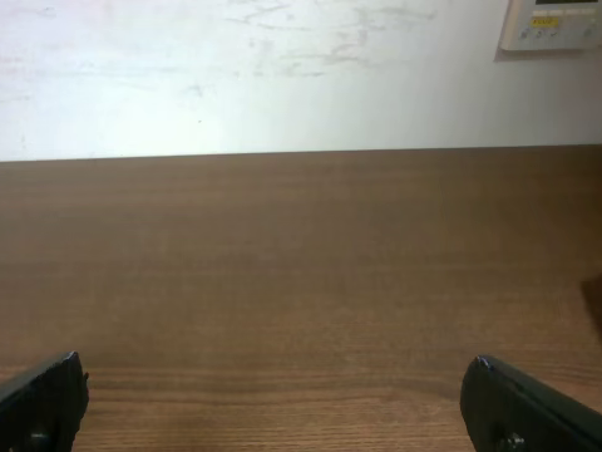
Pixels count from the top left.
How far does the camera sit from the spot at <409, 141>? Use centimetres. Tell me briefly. 62.2 cm.
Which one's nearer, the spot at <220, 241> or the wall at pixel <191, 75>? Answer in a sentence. The spot at <220, 241> is the nearer one.
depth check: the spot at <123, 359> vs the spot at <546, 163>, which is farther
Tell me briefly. Looks like the spot at <546, 163>.
